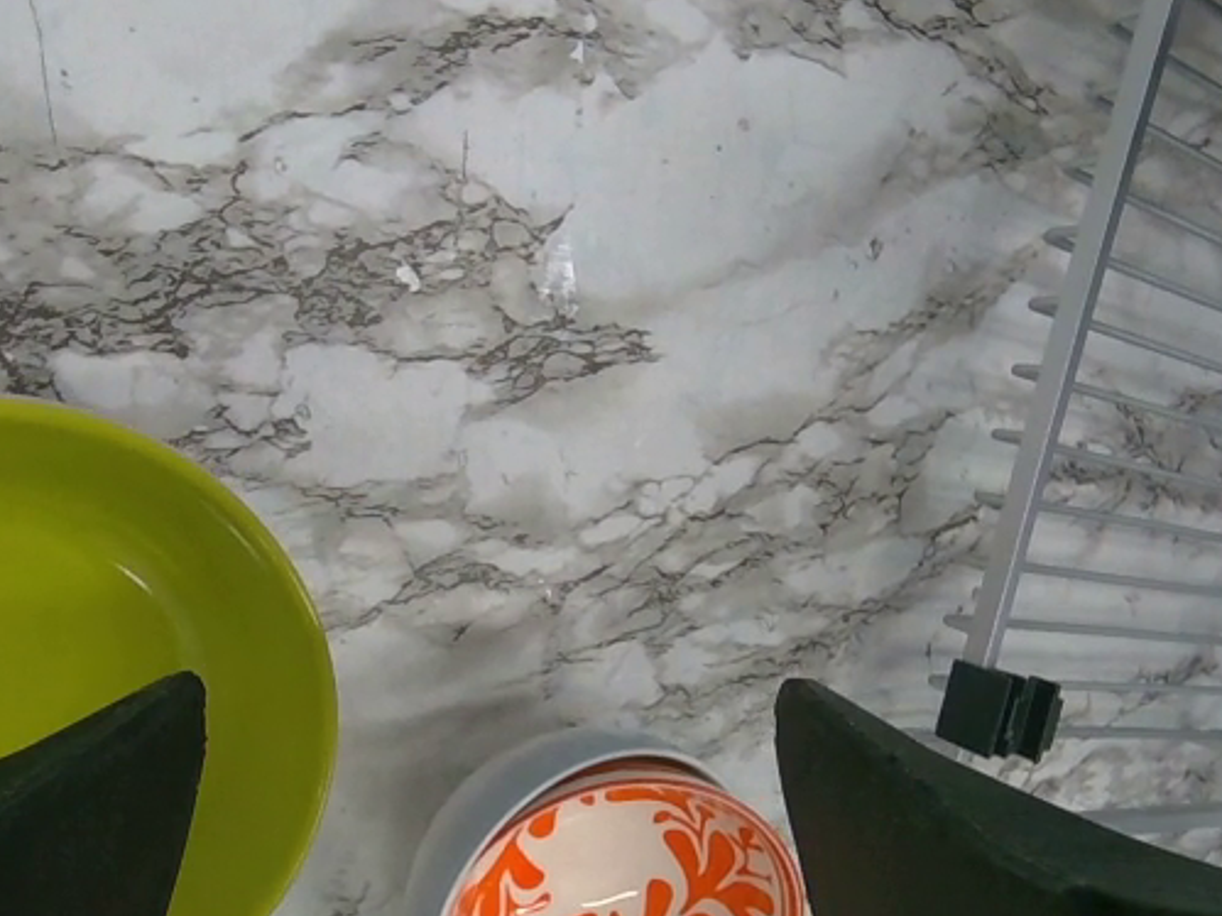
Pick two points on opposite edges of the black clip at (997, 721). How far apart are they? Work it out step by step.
Real size ≈ 2.8 cm
Opposite edges: (991, 754), (1007, 675)
Size in pixels = √((1007 − 991)² + (754 − 675)²) = 81 px
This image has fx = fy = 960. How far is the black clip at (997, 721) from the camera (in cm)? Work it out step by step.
Distance from the camera = focal length × real size / size in pixels = 960 × 2.8 / 81 = 33.2 cm
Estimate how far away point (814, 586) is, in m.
0.387
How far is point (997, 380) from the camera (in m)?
0.406
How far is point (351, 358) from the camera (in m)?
0.279
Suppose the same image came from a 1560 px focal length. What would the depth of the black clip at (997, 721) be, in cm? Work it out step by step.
Distance from the camera = focal length × real size / size in pixels = 1560 × 2.8 / 81 = 53.9 cm
